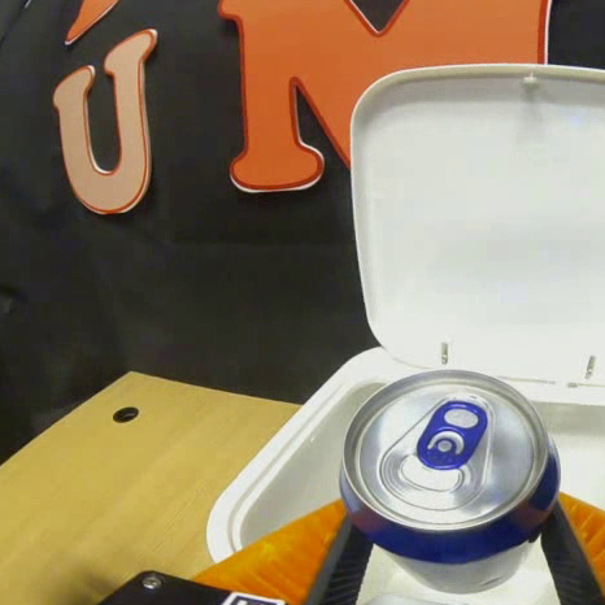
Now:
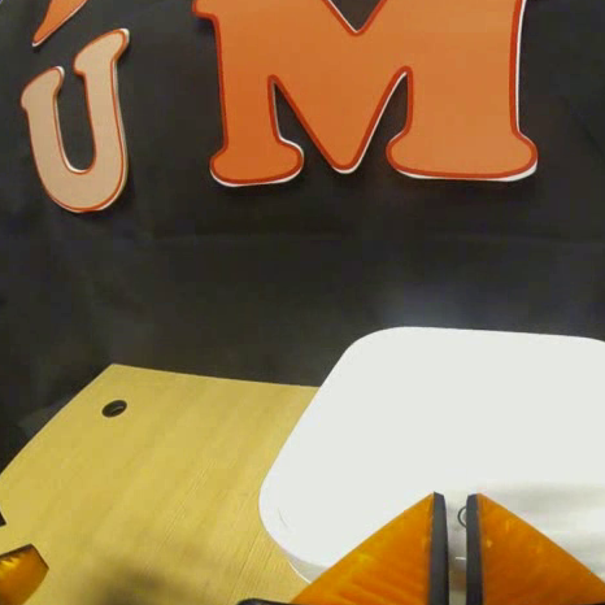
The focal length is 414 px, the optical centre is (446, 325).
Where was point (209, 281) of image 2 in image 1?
[228, 291]
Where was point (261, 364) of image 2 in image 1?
[281, 382]
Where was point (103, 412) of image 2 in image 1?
[114, 417]
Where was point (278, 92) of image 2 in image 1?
[299, 95]
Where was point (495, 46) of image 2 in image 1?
[521, 47]
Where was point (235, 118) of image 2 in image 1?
[257, 121]
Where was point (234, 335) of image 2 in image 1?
[251, 349]
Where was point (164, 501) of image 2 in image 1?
[160, 510]
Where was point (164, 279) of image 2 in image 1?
[184, 287]
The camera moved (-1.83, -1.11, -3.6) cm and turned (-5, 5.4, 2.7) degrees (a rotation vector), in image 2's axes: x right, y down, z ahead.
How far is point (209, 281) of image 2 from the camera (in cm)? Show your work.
In image 1: (228, 291)
Lens distortion: too large to triangulate
Depth by eye ≈ 52.2 cm
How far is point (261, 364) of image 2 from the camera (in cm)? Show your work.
In image 1: (281, 382)
Lens distortion: too large to triangulate
Depth by eye ≈ 64.7 cm
